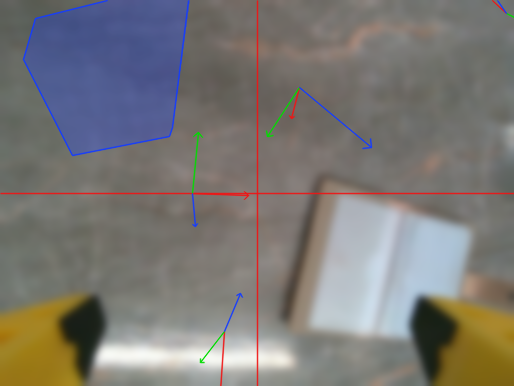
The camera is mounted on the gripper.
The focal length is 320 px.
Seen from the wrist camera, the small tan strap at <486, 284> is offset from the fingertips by eight inches right.
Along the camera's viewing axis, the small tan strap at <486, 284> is eleven inches out.
